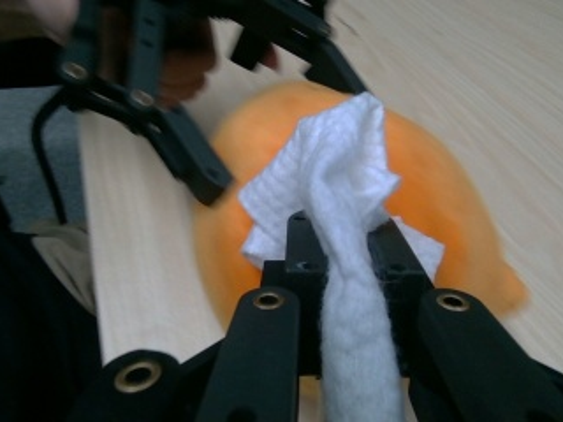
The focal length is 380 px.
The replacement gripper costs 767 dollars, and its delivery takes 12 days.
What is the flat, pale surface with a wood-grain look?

A table top

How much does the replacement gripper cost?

The replacement gripper costs 767 dollars.

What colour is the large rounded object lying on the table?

The large rounded object is orange.

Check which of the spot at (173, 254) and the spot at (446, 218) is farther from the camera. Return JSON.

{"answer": "spot at (173, 254)"}

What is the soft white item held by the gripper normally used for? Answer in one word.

Wiping

